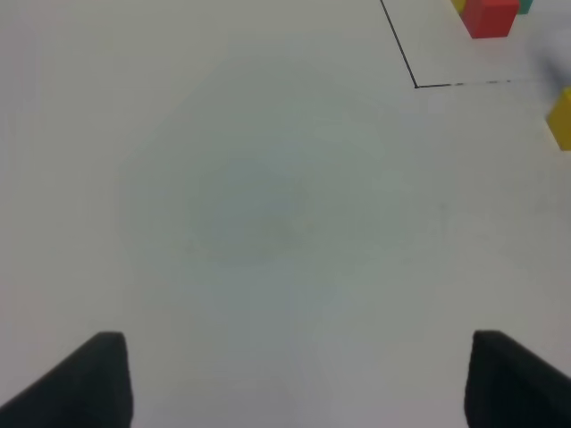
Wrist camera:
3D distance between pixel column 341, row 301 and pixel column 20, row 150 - 11.9 inches
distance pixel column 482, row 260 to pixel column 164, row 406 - 9.9 inches
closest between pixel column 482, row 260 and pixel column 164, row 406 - pixel column 164, row 406
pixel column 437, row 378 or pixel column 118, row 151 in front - pixel column 437, row 378
